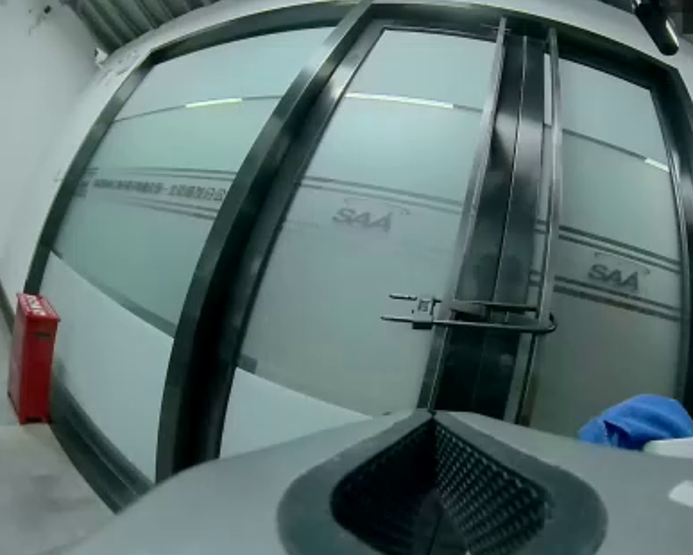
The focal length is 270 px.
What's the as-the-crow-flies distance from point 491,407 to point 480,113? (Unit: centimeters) roughly 100.5 centimetres
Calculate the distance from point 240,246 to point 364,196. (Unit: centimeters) roughly 46.3 centimetres
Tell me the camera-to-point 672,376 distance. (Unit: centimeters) roughly 40.1 centimetres
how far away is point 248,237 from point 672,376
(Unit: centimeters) roughly 149.7 centimetres
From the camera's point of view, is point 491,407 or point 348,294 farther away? point 348,294
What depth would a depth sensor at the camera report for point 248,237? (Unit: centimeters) roughly 98.4 centimetres
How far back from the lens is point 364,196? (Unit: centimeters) roughly 88.6 centimetres
